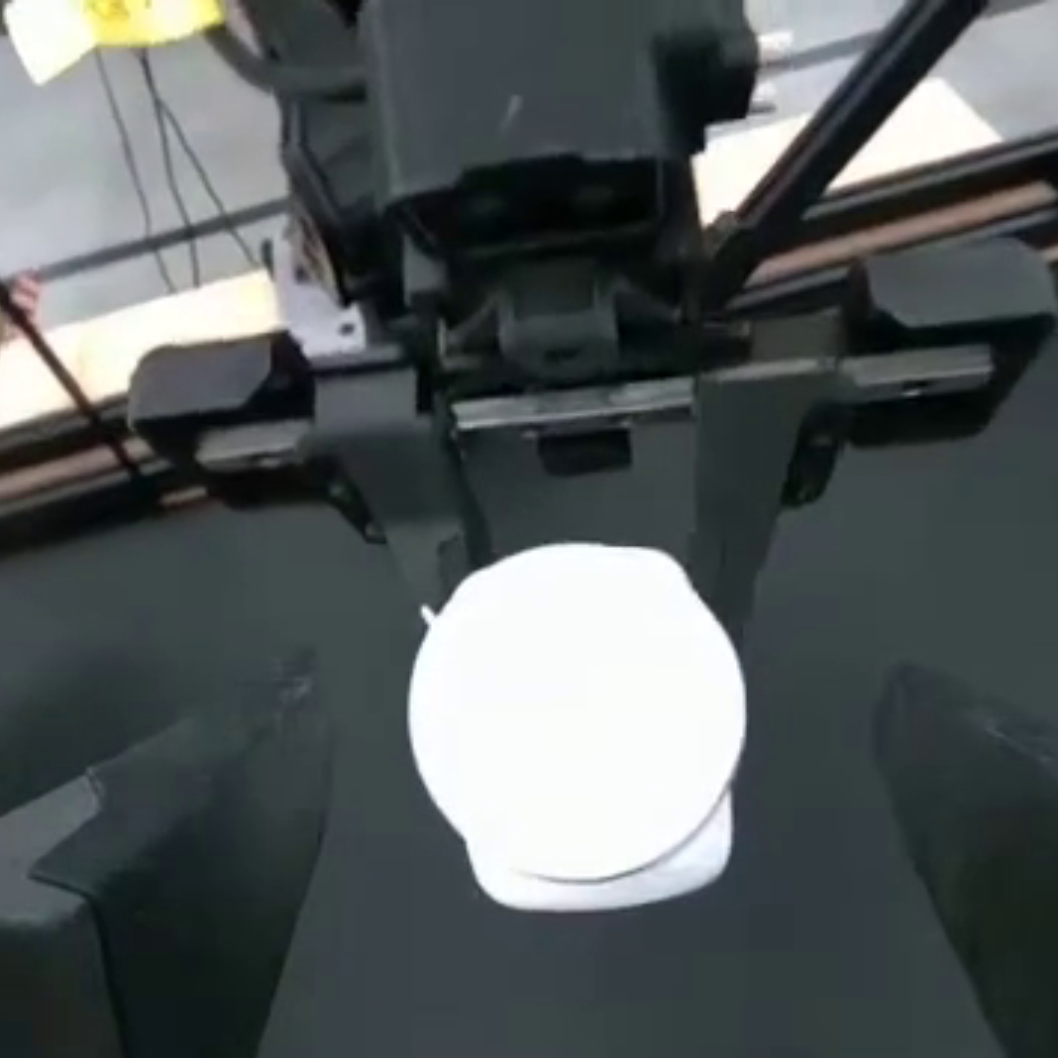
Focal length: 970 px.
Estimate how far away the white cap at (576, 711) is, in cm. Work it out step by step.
Actual size ≈ 3.8 cm
Endpoints: (408, 711), (744, 711)
Size in pixels = 744 - 408 = 336 px
Depth = focal length · actual size / size in pixels = 970 · 3.8 / 336 = 11.0 cm
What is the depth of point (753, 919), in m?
0.332
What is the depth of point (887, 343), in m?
0.185
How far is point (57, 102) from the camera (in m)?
2.856
